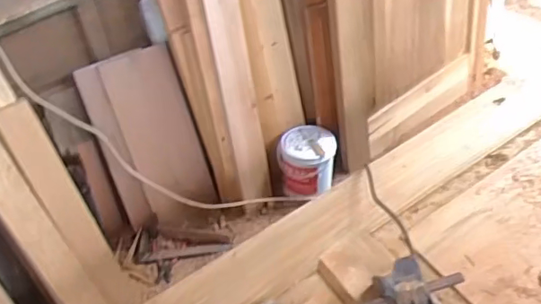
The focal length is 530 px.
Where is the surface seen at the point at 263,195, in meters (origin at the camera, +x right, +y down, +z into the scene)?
(-0.025, 0.143, 1.782)

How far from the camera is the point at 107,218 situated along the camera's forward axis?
180.2cm

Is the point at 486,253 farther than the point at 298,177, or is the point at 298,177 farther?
the point at 298,177

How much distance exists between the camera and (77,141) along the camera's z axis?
1.72 m

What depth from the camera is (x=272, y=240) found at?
0.94m

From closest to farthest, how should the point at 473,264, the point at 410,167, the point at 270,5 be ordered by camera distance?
the point at 473,264 < the point at 410,167 < the point at 270,5

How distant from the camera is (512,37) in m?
2.44

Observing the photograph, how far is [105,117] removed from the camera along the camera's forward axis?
1.68 meters

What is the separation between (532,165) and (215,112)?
0.91 meters

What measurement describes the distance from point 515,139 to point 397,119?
2.917ft

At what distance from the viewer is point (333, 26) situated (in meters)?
1.59

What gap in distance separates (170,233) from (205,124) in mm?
379

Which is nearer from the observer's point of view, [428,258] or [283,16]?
[428,258]

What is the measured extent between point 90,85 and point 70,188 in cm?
38.4

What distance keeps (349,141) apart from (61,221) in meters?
0.95

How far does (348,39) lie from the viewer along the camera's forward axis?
63.96 inches

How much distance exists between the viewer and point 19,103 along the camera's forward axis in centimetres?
131.9

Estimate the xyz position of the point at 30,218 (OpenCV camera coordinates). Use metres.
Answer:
(-0.603, 0.166, 1.324)

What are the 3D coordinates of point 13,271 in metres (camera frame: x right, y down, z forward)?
(-0.815, 0.377, 1.673)

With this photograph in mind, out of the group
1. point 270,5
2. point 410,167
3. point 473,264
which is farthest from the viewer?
point 270,5

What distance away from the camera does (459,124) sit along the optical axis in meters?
1.11

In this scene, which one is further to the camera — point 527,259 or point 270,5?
point 270,5

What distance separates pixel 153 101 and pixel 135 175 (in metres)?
0.24
